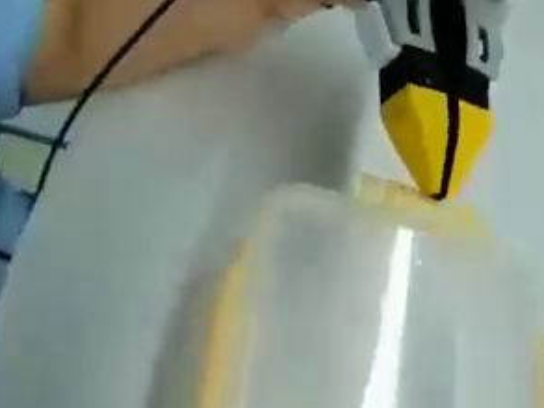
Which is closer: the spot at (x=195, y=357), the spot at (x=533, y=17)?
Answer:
the spot at (x=195, y=357)
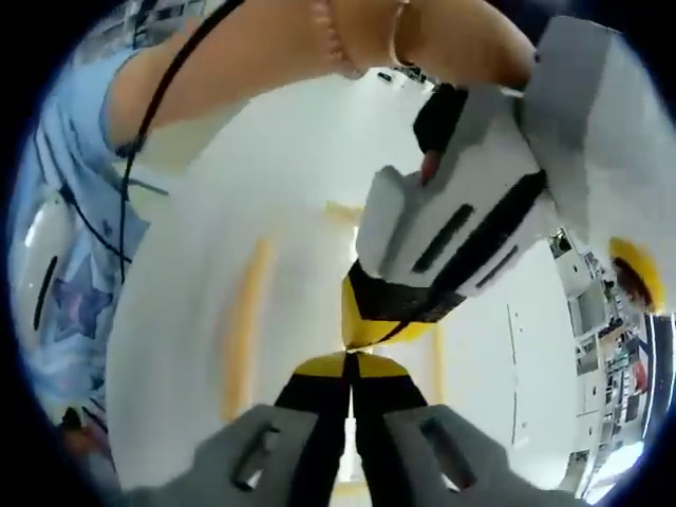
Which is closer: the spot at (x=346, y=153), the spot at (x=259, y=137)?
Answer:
the spot at (x=259, y=137)
